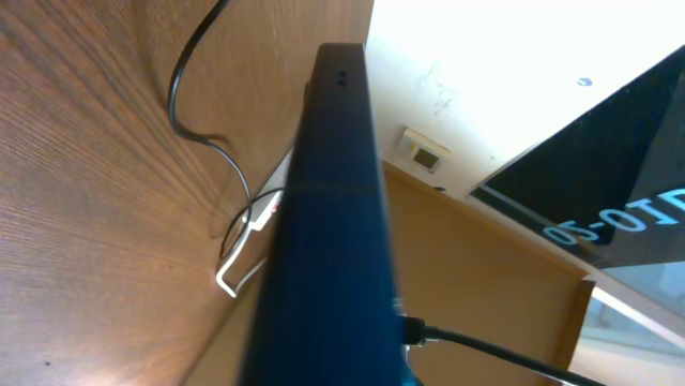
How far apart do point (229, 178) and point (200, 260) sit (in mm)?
138

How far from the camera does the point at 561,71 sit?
48.6 centimetres

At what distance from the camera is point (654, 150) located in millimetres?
547

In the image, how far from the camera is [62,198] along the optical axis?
21.8 cm

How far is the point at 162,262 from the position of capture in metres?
0.385

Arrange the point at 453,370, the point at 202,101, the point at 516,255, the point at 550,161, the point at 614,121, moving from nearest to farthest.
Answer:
the point at 202,101, the point at 614,121, the point at 550,161, the point at 453,370, the point at 516,255

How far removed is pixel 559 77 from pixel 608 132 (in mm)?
148

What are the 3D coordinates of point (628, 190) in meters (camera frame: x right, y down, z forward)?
(0.543, -0.006, 0.653)

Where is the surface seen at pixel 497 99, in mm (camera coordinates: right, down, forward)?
(265, -162, 596)

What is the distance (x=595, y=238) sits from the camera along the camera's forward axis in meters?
0.862

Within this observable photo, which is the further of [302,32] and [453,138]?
[453,138]

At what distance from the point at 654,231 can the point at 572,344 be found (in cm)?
33.8

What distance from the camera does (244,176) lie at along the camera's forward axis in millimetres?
463

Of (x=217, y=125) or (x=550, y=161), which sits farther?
(x=550, y=161)

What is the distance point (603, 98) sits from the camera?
0.492m

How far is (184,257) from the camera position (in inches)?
16.96

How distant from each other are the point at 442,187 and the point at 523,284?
336 mm

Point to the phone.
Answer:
(325, 236)
